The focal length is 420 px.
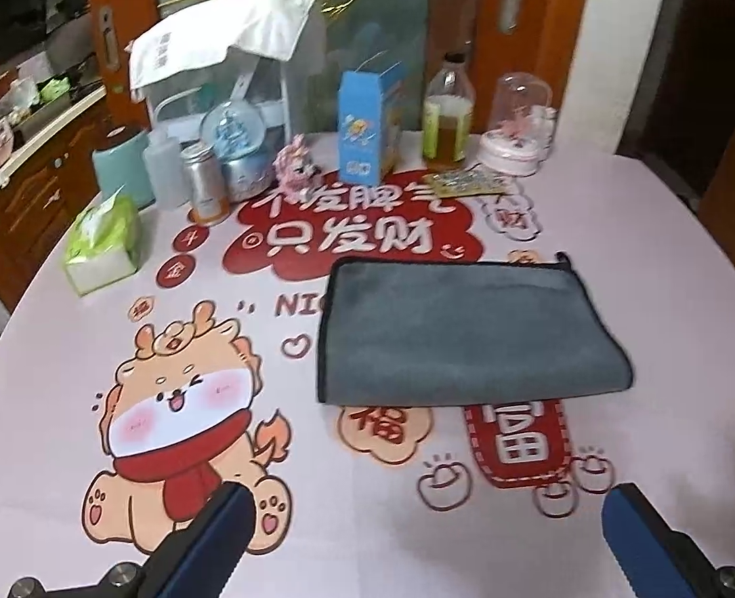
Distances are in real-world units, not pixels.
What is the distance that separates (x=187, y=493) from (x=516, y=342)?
0.334 meters

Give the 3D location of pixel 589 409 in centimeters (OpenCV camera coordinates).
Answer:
(20.8, 9.9, 34.1)

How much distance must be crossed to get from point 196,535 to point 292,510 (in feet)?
0.778

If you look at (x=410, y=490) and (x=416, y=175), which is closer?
(x=410, y=490)

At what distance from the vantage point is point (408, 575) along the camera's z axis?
25.2 cm

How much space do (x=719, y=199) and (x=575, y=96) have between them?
1.744 meters

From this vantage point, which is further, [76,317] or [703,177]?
[703,177]

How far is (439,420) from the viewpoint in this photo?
0.344 metres

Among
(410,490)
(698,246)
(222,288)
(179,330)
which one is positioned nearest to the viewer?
(410,490)

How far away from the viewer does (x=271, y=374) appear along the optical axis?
1.259 ft

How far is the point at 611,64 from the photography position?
64.3cm

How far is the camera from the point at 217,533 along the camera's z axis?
0.086 metres

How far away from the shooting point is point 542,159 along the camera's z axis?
0.699m

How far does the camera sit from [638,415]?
0.333 m

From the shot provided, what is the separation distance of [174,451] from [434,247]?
0.372 metres

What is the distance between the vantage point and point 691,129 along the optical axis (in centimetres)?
222.7

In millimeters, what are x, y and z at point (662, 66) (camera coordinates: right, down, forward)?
(2126, -1945, 2249)

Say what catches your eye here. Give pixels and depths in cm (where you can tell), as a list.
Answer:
- snow globe (234, 147): 56.5 cm
- blue carton (363, 127): 55.4 cm
- green tissue pack (102, 242): 47.0 cm
- glass dome (519, 120)
- grey towel (468, 330): 39.8 cm
